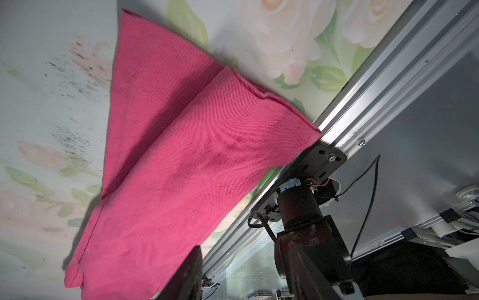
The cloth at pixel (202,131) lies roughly 0.137 m from the fingertips.
